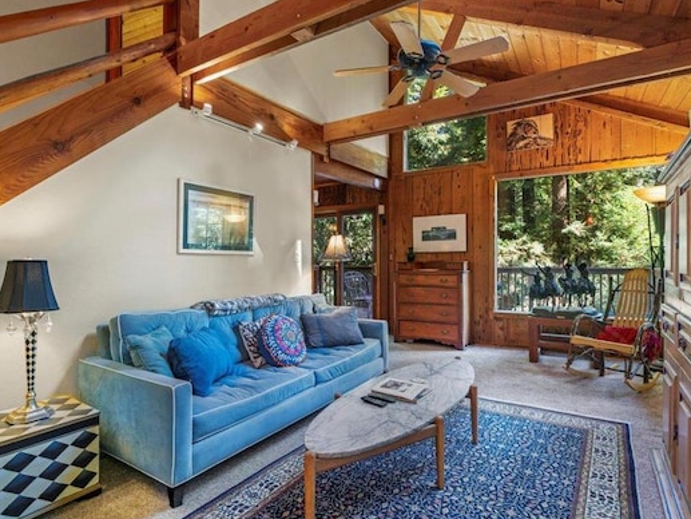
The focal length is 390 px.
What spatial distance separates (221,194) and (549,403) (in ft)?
11.1

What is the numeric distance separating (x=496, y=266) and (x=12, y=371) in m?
5.30

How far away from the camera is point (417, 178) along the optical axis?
621cm

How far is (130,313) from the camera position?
8.64 ft

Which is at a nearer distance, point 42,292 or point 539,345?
point 42,292

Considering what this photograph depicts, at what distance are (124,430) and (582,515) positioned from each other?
238cm

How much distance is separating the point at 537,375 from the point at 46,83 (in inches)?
190

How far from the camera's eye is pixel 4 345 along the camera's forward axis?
7.40 feet

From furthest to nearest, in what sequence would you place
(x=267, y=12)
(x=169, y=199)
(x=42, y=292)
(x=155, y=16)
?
(x=155, y=16)
(x=169, y=199)
(x=267, y=12)
(x=42, y=292)

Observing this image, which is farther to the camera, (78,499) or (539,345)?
(539,345)

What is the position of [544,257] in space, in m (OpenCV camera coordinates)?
(2.91, -0.03, 5.72)

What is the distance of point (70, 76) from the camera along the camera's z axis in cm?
256

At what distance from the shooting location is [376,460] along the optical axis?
2.39 metres

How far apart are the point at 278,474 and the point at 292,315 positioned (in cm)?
160

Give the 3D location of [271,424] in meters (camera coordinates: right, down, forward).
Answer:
(-0.47, 1.06, 2.52)

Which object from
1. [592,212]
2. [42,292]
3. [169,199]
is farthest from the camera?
[592,212]

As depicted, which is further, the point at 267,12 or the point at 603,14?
the point at 603,14

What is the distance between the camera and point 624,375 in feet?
12.7

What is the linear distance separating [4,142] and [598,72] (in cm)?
415

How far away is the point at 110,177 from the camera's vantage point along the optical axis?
2.74 meters

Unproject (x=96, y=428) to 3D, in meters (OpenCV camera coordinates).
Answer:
(-1.31, 0.89, 2.09)

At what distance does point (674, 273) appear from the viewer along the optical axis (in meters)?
2.02

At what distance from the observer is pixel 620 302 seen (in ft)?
14.8
